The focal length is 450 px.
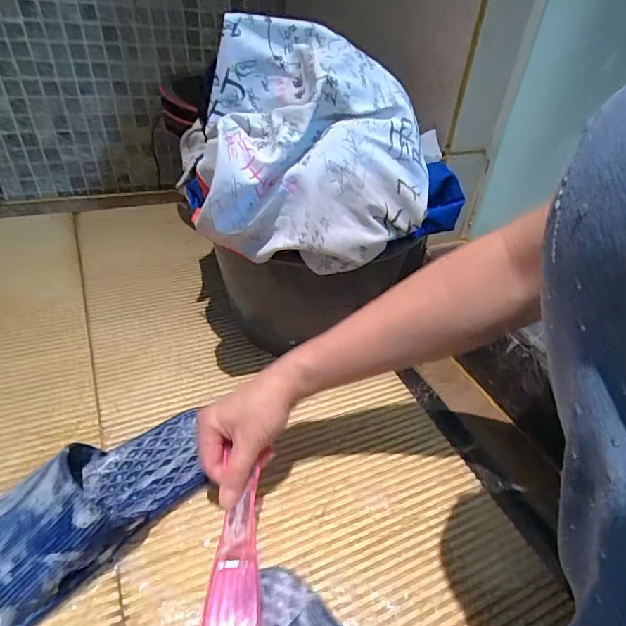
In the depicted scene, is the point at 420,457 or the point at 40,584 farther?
the point at 420,457

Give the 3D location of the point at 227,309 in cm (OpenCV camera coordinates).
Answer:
(-12.3, -0.1, 67.2)

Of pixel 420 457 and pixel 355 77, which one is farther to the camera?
pixel 420 457

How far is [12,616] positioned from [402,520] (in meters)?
0.320

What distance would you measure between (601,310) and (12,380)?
0.592 meters

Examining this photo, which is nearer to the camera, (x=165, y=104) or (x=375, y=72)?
(x=375, y=72)

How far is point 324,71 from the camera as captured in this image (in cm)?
39.9

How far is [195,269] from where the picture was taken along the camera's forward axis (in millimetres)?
736

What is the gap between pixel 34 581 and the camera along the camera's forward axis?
0.323m

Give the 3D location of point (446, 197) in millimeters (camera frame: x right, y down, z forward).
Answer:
(153, -127, 503)

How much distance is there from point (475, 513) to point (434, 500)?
0.139 feet

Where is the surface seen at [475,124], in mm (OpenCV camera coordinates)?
(205, -230, 561)

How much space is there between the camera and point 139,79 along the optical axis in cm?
88.0

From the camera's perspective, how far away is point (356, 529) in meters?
0.408

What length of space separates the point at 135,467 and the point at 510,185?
68.2 cm

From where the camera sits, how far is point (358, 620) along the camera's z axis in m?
0.347

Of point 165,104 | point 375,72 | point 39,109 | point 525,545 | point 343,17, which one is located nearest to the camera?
point 525,545

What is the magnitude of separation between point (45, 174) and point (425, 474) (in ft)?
2.870

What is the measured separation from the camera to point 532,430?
1.679ft

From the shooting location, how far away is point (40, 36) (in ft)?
2.574

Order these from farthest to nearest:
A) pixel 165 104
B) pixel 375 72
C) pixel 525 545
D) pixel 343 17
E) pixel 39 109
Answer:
1. pixel 343 17
2. pixel 39 109
3. pixel 165 104
4. pixel 375 72
5. pixel 525 545

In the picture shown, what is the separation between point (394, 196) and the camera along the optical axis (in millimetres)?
431
